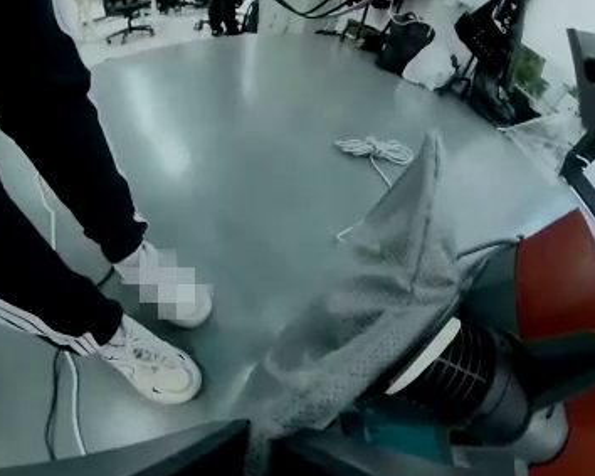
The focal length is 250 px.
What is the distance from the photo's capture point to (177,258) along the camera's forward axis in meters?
0.525

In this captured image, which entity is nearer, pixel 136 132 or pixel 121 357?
pixel 121 357

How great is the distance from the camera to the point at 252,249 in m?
0.580

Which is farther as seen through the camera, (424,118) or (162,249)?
(424,118)

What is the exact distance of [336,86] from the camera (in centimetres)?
126.7

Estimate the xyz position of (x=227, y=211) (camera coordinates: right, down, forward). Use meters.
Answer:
(-0.173, -0.071, 0.633)

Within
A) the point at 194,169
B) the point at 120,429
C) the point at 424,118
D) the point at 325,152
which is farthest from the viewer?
the point at 424,118

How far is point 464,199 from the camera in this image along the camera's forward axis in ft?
3.007

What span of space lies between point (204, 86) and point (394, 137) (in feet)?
2.701

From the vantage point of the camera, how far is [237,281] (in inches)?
20.64

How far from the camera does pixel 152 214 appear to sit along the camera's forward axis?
0.583 meters

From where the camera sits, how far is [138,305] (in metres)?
0.438

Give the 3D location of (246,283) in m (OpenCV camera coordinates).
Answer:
(-0.108, 0.095, 0.526)

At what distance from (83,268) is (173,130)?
1.866ft

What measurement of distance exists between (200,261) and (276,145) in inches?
19.25

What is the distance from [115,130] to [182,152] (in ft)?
1.033

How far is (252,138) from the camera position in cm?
84.0

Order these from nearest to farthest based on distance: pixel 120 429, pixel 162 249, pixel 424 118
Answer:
pixel 120 429 < pixel 162 249 < pixel 424 118

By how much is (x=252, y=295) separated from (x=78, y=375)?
399 millimetres

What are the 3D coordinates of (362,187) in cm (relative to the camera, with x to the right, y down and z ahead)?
(19.8, -15.6, 79.9)

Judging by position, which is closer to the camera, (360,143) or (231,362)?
(231,362)

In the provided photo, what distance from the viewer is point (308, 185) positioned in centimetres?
74.9

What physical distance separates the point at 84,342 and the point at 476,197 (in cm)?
126.1
